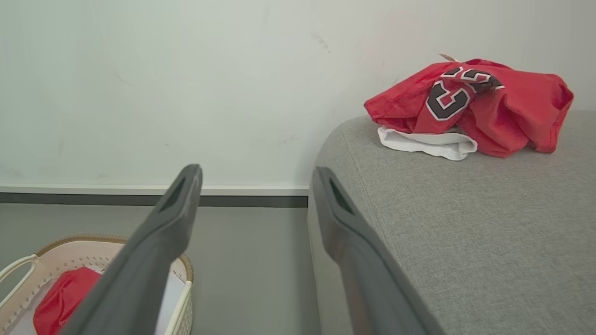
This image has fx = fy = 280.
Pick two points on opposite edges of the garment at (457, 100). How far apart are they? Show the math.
True size ~ 19.0 cm
Edges: (392, 87), (562, 123)
Size in the image = sqrt((562 - 392)**2 + (123 - 87)**2) = 174 px
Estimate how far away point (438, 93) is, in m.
0.32
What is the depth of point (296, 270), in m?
0.62
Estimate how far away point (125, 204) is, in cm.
80.5
